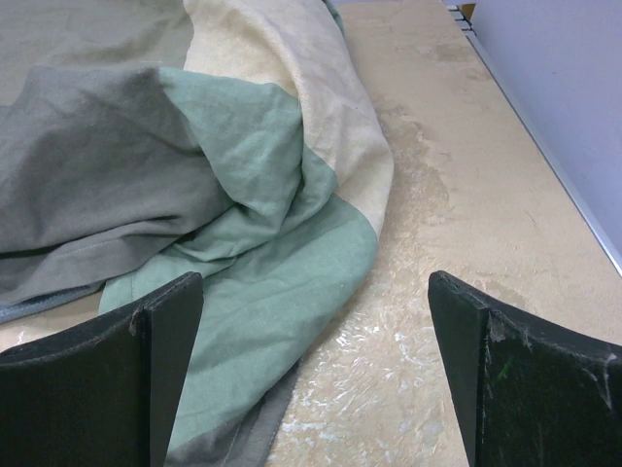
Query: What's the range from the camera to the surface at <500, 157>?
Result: The distance from the camera to the surface at <500, 157> is 363 millimeters.
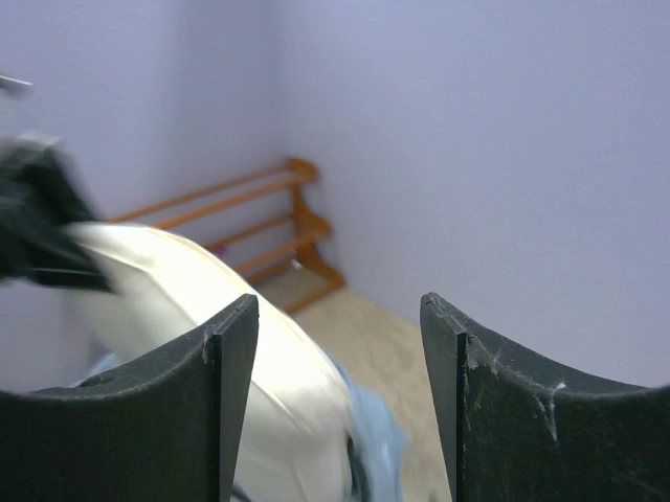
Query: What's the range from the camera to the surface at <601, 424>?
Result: The distance from the camera to the surface at <601, 424> is 49 millimeters.
